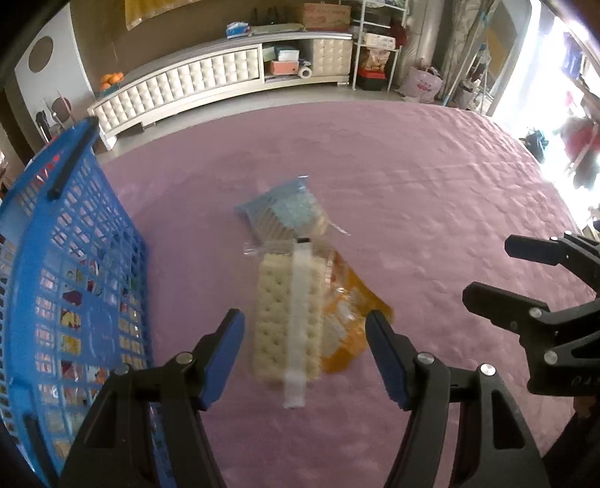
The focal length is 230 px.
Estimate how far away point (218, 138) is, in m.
0.260
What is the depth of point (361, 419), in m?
0.122
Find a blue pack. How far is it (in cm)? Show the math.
Location: (286, 216)
Opposite edges: (253, 233), (317, 201)
Size in the image = sqrt((317 - 253)**2 + (233 - 201)**2) = 72 px
Real size ~ 5.9 cm
Distance = focal length * real size / size in the image = 230 * 5.9 / 72 = 18.8 cm
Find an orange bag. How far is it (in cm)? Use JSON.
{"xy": [348, 330], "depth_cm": 14.8}
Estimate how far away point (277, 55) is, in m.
1.023
